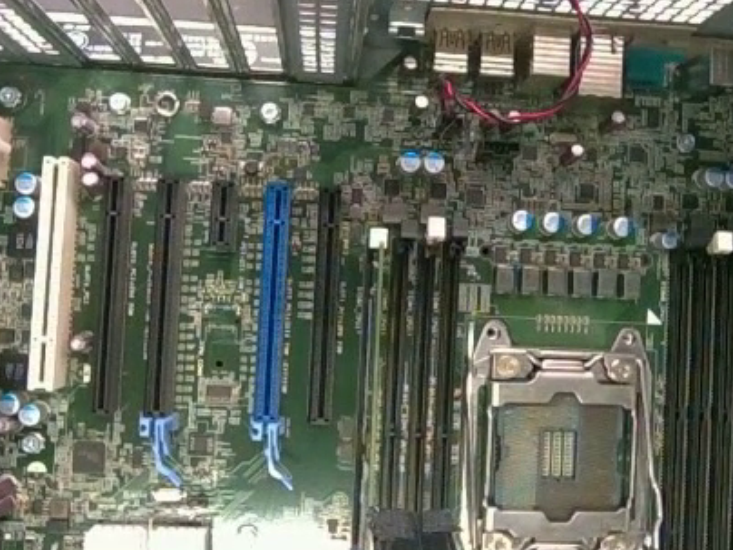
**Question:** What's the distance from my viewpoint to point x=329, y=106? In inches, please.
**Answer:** 11.3

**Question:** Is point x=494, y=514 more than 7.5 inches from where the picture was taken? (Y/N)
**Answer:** Y.

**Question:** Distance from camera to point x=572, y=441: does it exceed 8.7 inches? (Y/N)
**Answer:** Y.

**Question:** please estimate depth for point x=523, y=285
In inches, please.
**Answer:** 11.2

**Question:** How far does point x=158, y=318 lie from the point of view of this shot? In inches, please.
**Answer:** 10.9

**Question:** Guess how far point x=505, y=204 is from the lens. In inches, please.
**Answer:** 11.5

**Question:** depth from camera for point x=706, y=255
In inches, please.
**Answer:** 11.3

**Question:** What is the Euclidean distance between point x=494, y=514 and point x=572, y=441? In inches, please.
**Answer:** 1.7

